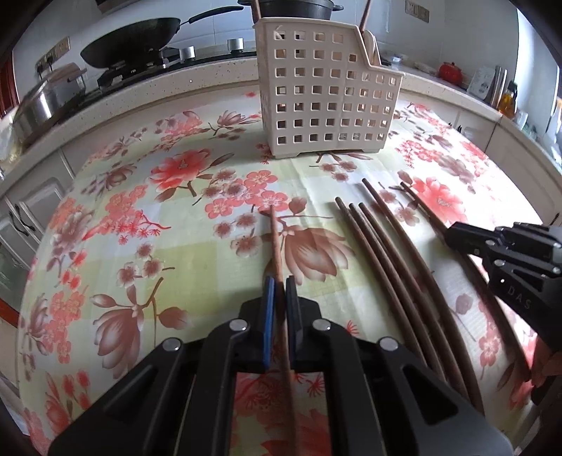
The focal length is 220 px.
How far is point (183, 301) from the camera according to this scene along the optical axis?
12.6 cm

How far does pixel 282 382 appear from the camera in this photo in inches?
3.78

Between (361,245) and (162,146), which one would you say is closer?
(361,245)

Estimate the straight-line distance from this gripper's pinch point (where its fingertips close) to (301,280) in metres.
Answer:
0.016

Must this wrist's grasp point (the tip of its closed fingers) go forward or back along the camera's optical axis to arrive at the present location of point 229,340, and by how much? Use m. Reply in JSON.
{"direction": "back", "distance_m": 0.061}

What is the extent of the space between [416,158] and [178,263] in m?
0.302

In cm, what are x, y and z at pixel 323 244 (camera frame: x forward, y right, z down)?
(15.4, 3.1, 1.0)

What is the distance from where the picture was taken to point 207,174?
212mm

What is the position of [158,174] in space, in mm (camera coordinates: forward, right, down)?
(219, -143, -66)

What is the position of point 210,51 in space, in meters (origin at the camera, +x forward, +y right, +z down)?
(0.340, -0.154, -0.401)

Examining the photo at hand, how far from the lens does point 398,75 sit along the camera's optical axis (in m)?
0.157

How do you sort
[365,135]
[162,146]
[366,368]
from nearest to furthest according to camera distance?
1. [366,368]
2. [365,135]
3. [162,146]

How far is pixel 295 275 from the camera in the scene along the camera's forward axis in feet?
0.455

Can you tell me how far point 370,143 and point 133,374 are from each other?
11.01 inches

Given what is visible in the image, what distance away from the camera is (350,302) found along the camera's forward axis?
12.5cm

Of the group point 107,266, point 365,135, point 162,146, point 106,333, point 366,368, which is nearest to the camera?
point 366,368

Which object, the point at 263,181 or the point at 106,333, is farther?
the point at 263,181

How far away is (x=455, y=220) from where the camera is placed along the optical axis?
0.167 meters

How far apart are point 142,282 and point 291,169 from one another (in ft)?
0.558

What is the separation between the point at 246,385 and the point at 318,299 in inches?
2.67

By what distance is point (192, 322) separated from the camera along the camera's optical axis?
118mm

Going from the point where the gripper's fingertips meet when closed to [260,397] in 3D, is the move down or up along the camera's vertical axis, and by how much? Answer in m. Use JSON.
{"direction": "down", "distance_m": 0.054}

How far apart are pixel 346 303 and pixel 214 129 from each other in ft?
0.948

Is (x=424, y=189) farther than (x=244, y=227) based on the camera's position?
Yes

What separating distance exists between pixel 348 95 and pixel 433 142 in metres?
0.224

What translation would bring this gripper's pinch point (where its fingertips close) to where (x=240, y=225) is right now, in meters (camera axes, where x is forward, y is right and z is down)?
(0.036, -0.030, -0.040)

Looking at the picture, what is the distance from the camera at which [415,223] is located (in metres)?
0.165
